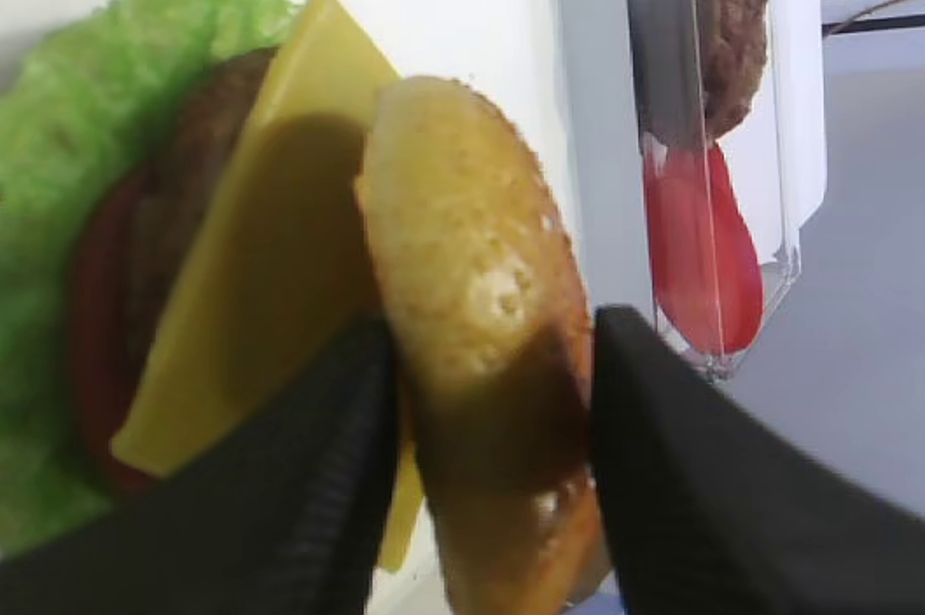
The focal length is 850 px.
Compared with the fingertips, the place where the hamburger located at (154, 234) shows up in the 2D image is higher.
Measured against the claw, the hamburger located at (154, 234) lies left.
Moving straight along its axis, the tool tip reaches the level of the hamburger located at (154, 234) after 11 millimeters.
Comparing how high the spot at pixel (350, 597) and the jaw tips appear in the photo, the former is lower.
